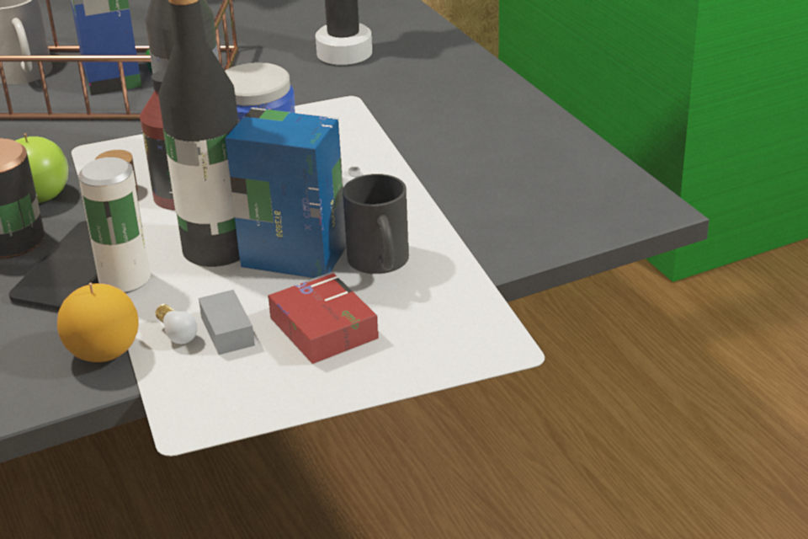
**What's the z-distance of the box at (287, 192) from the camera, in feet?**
About 4.4 ft

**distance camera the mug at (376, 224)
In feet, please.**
About 4.4 ft

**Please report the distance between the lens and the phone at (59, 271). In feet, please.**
About 4.6 ft

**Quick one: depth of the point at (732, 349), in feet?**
About 7.4 ft

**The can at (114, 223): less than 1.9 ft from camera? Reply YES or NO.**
NO

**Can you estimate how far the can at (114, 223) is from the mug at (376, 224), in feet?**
About 0.9 ft

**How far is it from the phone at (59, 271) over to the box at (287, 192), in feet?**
About 0.9 ft

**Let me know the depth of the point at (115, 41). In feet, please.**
About 5.7 ft

